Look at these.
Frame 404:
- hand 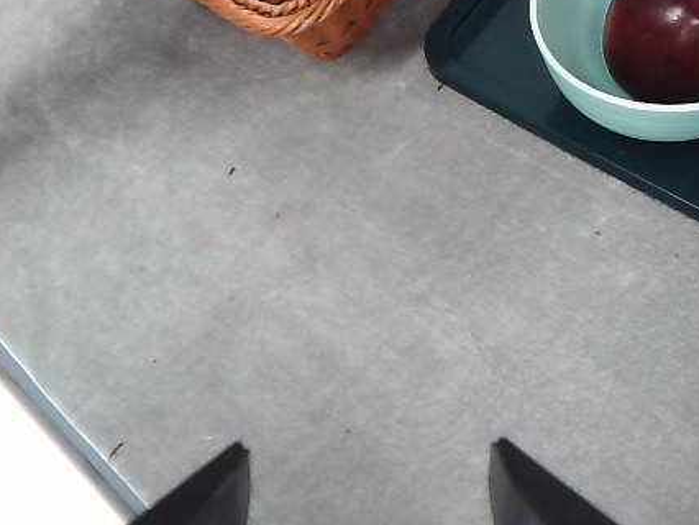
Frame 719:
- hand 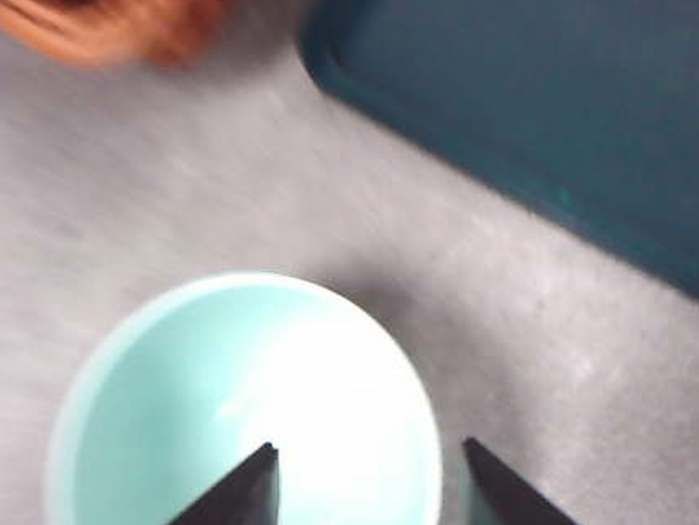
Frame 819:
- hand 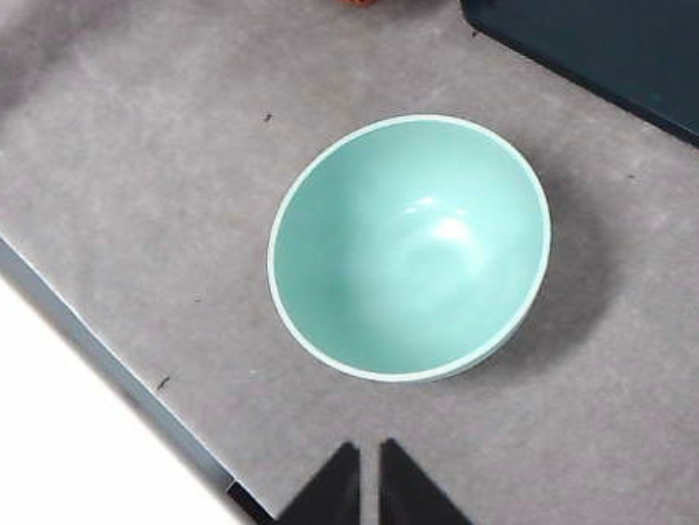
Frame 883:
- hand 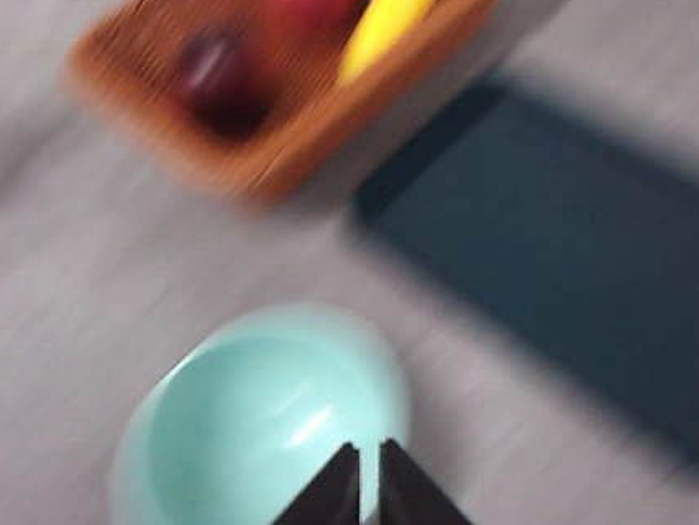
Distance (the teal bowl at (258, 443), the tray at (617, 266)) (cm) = 22.1
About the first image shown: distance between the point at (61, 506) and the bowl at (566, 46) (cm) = 32.3
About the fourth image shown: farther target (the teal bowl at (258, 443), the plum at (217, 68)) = plum
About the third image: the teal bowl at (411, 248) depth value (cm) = 35.9
